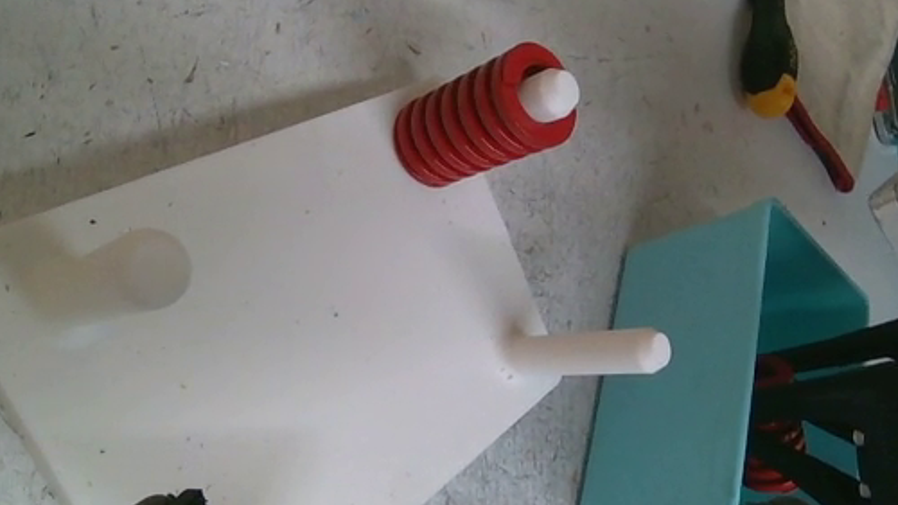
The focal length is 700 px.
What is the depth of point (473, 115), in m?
0.20
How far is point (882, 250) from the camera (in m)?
0.57
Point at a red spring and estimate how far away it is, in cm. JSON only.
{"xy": [469, 128], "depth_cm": 19.9}
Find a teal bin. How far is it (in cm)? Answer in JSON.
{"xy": [740, 286], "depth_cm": 26.6}
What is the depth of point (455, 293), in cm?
23.3
